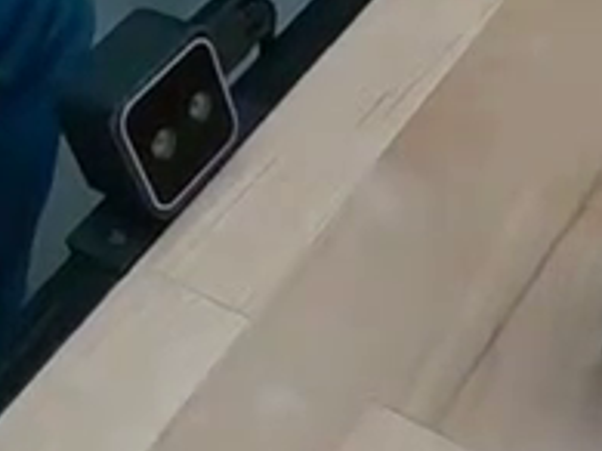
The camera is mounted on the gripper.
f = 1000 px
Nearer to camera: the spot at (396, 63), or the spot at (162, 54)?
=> the spot at (162, 54)
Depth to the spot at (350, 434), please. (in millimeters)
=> approximately 283mm
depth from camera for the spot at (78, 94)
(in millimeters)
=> approximately 304mm
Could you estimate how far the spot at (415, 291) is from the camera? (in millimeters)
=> approximately 310mm
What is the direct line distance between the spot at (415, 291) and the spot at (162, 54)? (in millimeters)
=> approximately 102mm
